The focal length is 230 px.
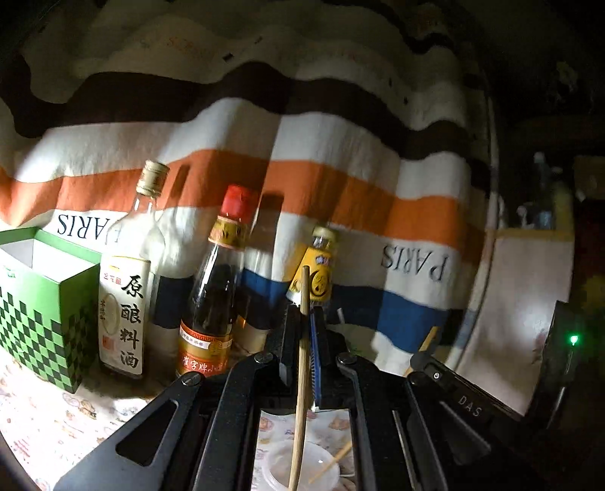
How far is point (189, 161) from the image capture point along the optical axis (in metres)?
0.219

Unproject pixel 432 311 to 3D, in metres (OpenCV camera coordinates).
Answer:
(0.162, 0.073, 0.247)

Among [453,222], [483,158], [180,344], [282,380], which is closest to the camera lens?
[282,380]

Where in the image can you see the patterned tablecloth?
(56,423)

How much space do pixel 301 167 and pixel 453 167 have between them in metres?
0.204

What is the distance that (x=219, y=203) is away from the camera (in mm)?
237

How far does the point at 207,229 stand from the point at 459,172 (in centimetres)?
32.4

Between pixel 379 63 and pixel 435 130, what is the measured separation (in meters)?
0.137

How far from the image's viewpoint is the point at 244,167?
0.252 m

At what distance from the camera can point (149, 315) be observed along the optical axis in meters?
0.226

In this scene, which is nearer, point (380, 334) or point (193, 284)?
point (193, 284)

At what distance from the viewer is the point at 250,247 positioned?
0.284m

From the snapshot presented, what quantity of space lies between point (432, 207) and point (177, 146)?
0.336m

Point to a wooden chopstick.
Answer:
[300, 381]

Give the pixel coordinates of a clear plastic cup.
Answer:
(277, 466)

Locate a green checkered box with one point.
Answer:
(45, 302)

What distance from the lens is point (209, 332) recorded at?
218mm

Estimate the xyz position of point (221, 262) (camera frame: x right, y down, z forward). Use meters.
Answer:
(-0.081, 0.011, 0.226)

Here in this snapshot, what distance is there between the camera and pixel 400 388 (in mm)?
64

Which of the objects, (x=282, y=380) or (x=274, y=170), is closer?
(x=282, y=380)

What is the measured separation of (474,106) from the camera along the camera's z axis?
0.295 metres
